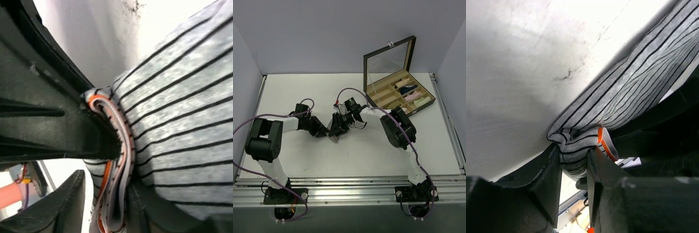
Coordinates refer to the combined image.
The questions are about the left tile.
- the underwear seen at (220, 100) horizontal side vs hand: Right.
